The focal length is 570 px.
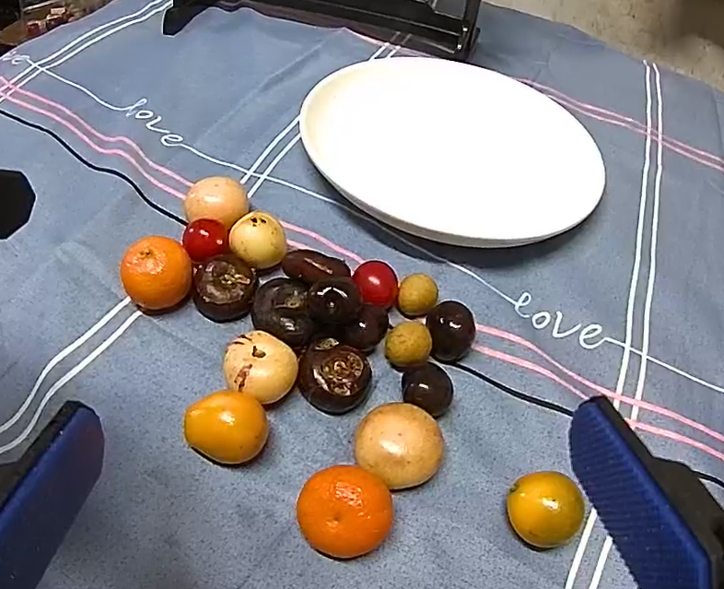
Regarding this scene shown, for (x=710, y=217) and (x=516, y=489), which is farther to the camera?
(x=710, y=217)

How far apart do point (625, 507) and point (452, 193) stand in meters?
0.37

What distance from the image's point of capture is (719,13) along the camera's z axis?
890mm

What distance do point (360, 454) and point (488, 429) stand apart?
3.18 inches

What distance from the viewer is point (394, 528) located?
268 millimetres

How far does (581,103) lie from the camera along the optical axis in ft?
1.77

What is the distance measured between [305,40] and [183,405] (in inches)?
17.67

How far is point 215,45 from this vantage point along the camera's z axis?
0.56 meters

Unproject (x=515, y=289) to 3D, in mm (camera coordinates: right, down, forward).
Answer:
(107, -2, 386)

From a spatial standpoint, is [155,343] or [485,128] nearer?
[155,343]

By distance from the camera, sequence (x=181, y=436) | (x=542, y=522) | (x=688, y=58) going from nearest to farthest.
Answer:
(x=542, y=522) → (x=181, y=436) → (x=688, y=58)

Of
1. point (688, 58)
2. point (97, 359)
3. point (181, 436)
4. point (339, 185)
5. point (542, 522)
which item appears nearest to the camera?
point (542, 522)

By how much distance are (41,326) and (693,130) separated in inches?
25.03

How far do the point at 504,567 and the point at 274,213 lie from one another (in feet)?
0.94

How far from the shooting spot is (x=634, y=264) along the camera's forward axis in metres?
0.40

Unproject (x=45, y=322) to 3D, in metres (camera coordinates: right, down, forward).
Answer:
(-0.200, 0.021, 0.319)

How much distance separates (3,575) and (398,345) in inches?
10.58

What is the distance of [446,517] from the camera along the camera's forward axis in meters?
0.27

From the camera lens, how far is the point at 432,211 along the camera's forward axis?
419 mm

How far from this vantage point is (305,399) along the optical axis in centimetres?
31.2

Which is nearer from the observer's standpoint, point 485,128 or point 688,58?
point 485,128

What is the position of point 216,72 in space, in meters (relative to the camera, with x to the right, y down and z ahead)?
(-0.147, -0.222, 0.524)

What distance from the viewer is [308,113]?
1.456 ft
